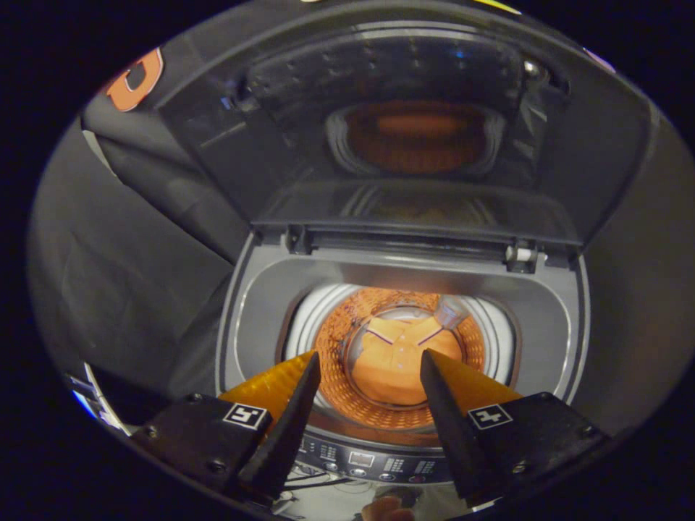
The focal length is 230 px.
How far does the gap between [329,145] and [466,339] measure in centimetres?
28.3

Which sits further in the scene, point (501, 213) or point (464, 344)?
point (464, 344)

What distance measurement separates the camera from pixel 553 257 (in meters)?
0.16

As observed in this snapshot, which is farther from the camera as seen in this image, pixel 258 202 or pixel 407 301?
pixel 407 301

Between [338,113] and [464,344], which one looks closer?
[338,113]

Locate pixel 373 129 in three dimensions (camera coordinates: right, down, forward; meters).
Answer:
(0.014, -0.097, 0.128)

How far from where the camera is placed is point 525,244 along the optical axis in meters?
0.17

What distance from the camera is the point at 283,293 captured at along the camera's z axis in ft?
0.95

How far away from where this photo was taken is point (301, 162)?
17.0cm

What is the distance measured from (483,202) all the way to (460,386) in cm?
15.1

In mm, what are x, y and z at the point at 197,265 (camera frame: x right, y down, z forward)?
(-642, 20, 839)

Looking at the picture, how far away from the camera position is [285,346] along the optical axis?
29.5 centimetres

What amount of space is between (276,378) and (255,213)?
196mm

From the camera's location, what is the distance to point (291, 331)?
30.6 cm

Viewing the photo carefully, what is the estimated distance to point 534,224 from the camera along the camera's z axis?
0.501 feet

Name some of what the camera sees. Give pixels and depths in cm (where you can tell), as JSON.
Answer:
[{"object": "top-loading washing machine", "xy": [253, 318], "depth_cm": 25.5}, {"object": "collar", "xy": [386, 330]}, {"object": "drum", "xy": [339, 391]}]

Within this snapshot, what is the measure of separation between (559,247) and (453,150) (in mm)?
152

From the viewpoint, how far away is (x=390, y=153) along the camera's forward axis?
0.14 metres
